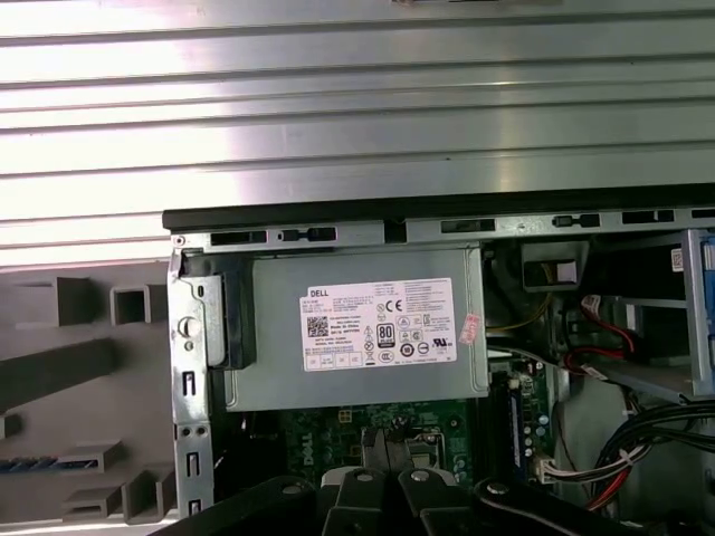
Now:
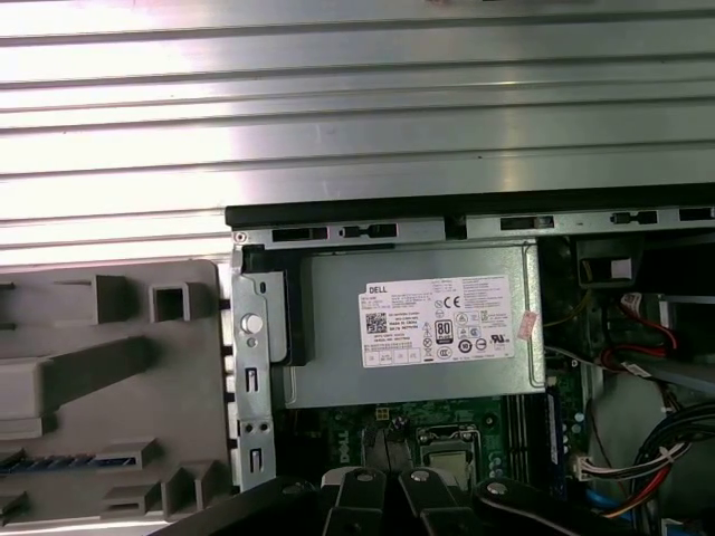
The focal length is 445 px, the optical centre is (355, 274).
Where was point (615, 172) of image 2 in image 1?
[582, 174]
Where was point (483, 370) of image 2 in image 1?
[425, 374]
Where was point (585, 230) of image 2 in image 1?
[527, 233]
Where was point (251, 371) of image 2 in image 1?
[189, 374]
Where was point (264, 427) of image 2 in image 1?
[201, 431]
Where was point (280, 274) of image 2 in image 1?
[219, 277]
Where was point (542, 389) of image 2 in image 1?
[484, 393]
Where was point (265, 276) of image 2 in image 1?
[203, 279]
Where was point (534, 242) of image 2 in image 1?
[477, 246]
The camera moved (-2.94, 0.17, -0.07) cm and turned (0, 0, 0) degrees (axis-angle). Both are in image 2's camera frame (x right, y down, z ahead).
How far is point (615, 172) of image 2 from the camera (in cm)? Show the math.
In image 1: (582, 174)
Lens distortion: small
Corrected for the turn = (582, 174) rotated by (0, 0, 0) degrees = (582, 174)
Parallax in x = 582 - 615 = -33 px
Pixels from centre = 582 - 355 = 227 px
Depth = (focal length * move right - pixels from centre * move ahead) / parallax = (445 * (-2.94) - 227 * (-0.07)) / (-33) = (-1308.3 - (-15.89)) / (-33) = -1292.41 / (-33) = 39.2 cm
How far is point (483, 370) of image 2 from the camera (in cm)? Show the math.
In image 1: (425, 374)
Lens distortion: small
Corrected for the turn = (425, 374) rotated by (0, 0, 0) degrees = (425, 374)
Parallax in x = 425 - 483 = -58 px
Pixels from centre = 425 - 355 = 70 px
Depth = (focal length * move right - pixels from centre * move ahead) / parallax = (445 * (-2.94) - 70 * (-0.07)) / (-58) = (-1308.3 - (-4.9)) / (-58) = -1303.4 / (-58) = 22.5 cm
